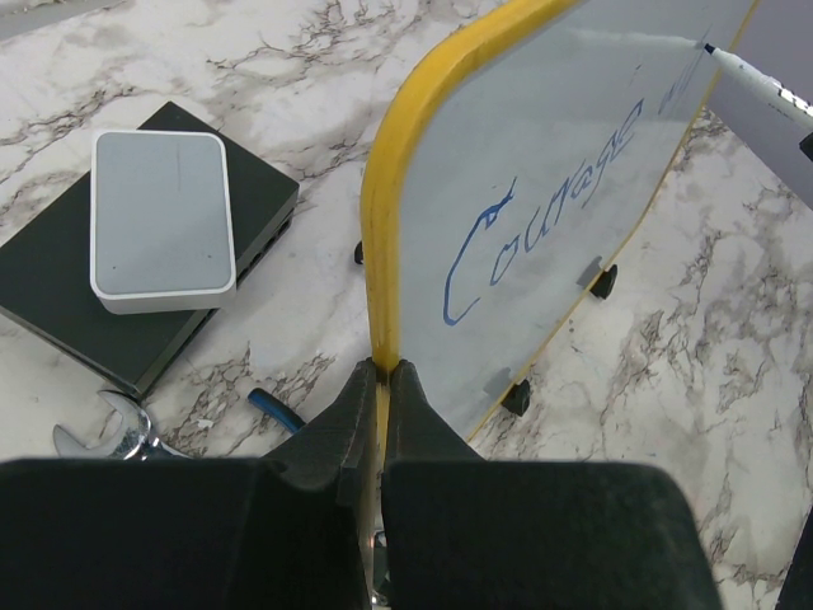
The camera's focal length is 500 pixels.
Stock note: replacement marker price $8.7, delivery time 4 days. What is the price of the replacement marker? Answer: The replacement marker costs $8.7.
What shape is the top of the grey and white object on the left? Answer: It is a rectangle with rounded corners.
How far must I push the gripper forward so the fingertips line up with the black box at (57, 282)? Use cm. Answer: 9.8
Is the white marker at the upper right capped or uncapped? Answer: The marker is uncapped, with its dark tip showing.
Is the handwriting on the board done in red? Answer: No, the handwriting is blue.
